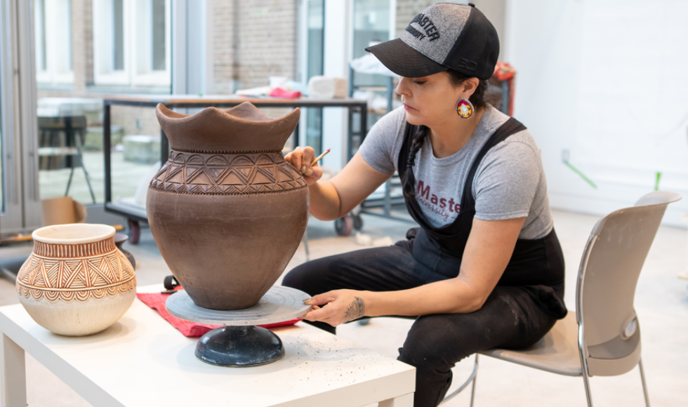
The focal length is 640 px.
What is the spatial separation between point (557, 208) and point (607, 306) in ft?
12.9

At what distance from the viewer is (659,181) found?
4.36m

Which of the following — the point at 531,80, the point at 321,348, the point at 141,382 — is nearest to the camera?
the point at 141,382

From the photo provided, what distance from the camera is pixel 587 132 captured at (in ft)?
15.5

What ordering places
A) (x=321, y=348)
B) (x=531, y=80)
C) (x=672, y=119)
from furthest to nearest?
(x=531, y=80) → (x=672, y=119) → (x=321, y=348)

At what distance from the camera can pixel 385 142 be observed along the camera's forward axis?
1537mm

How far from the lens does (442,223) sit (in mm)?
1419

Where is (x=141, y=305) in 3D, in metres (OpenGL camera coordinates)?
(-0.42, -0.21, -1.32)

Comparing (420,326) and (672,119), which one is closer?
(420,326)

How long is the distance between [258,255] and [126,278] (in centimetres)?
29

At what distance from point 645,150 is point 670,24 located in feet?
2.75

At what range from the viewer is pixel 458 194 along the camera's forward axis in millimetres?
1365

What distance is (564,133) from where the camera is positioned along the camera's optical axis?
4.86m

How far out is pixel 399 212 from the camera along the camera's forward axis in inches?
182

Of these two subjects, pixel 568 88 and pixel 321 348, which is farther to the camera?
pixel 568 88

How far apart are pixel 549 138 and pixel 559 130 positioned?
0.35 feet

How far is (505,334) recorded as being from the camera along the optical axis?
1251 millimetres

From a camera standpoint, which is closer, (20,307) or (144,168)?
(20,307)

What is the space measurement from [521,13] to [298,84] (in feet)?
7.41

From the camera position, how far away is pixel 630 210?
117 centimetres

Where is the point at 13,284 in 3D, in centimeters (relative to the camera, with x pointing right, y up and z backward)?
(-140, -34, -271)

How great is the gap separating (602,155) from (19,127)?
379cm

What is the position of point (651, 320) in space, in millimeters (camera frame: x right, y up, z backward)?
(1201, -456, -2494)
